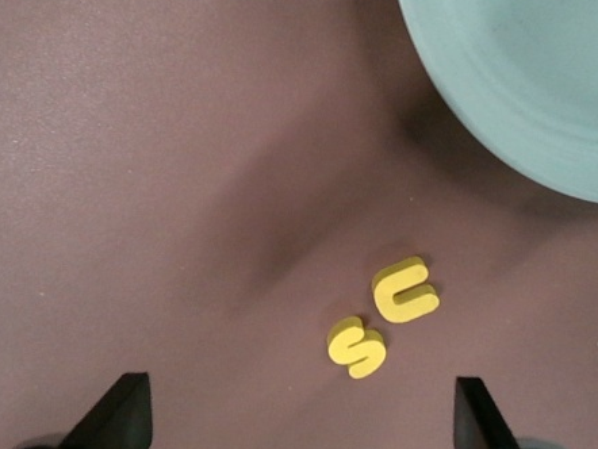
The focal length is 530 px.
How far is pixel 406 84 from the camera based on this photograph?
185 millimetres

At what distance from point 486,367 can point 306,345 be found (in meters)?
0.083

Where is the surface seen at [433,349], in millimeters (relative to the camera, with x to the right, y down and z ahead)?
(59, 55, 229)

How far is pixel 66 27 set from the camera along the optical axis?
17.7cm

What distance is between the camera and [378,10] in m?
0.175

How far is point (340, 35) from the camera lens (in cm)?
17.8

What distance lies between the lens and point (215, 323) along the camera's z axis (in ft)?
0.723

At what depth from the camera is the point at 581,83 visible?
0.592ft

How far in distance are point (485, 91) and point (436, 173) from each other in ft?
0.124

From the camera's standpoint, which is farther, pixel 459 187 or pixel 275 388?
pixel 275 388

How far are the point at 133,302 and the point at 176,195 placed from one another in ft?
0.161

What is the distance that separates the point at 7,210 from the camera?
7.88 inches

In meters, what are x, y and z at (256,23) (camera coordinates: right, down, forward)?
(-0.014, -0.069, 0.177)

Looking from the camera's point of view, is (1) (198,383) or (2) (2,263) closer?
(2) (2,263)

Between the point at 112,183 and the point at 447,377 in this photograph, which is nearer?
the point at 112,183

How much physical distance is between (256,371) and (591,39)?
0.610 ft

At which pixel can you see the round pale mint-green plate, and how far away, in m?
(582, 22), 0.173 m

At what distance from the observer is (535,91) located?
0.180 m
